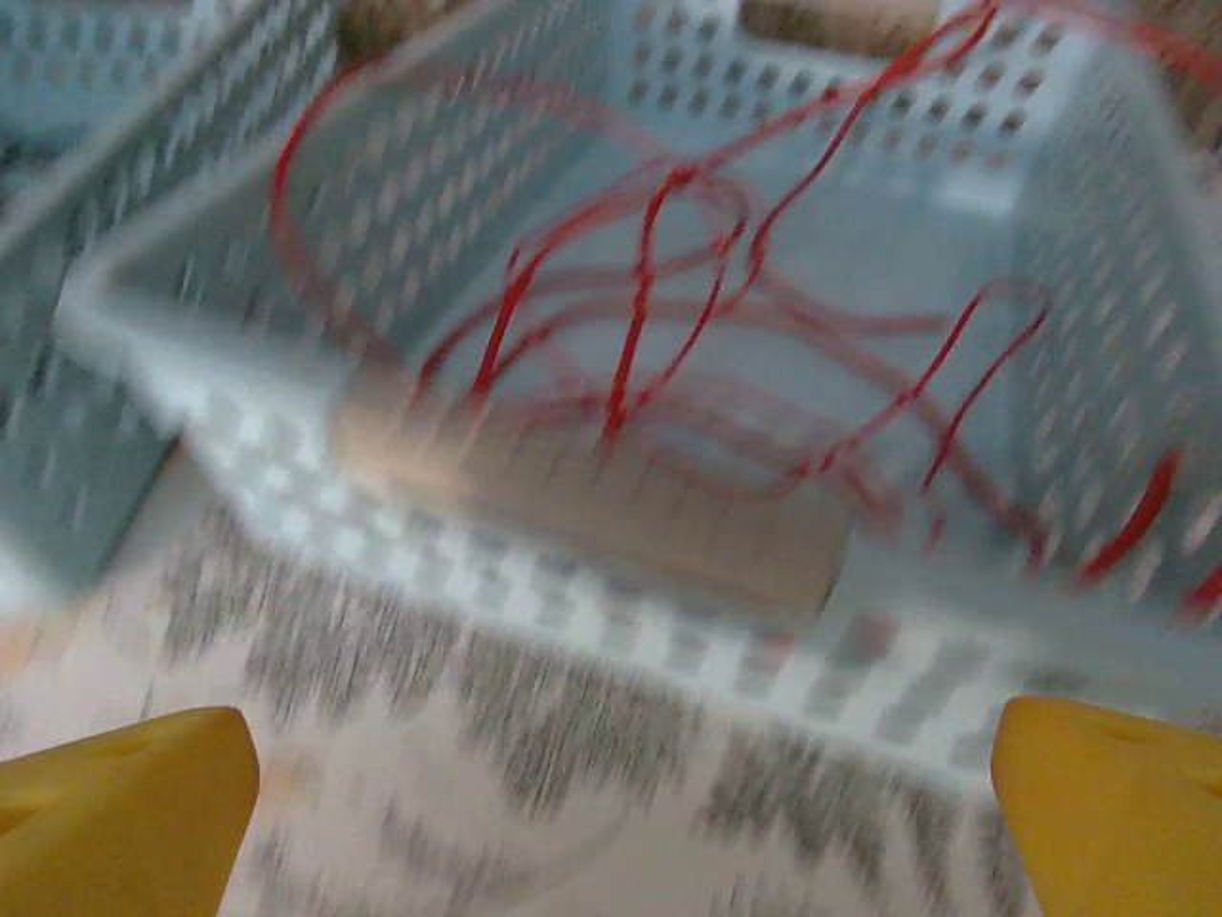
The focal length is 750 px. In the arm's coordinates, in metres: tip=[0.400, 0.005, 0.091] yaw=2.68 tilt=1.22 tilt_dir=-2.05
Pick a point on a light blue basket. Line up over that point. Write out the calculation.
Light blue basket: at (1033, 163)
Where the gripper would land: (612, 903)
Gap right in the picture ≈ 0.178 m
Gap up in the picture ≈ 0.262 m
Picture right, in the arm's axes = (cos(yaw), sin(yaw)) = (cos(2.68), sin(2.68)) = (-0.895, 0.445)
Picture up, in the arm's axes = (-sin(yaw), cos(yaw)) = (-0.445, -0.895)
Move = gap right × picture right + gap up × picture up = 0.178 × (-0.895, 0.445) + 0.262 × (-0.445, -0.895) = (-0.276, -0.155) m
Goal = tip + move = (0.400, 0.005) + (-0.276, -0.155) = (0.124, -0.150) m
Distance to move = √((-0.276)² + (-0.155)²) = 0.317 m
Lined up before moving (within 0.02 m)? 0.317 ≥ 0.02, so no
